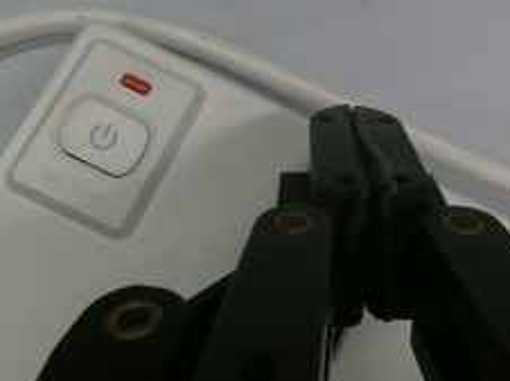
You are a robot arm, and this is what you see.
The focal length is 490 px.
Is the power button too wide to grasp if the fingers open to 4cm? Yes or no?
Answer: No
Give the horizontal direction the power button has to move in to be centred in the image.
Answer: Right
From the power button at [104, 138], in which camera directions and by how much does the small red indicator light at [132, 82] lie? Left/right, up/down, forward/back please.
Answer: Right by 0.4cm, up by 1.3cm and forward by 0.4cm
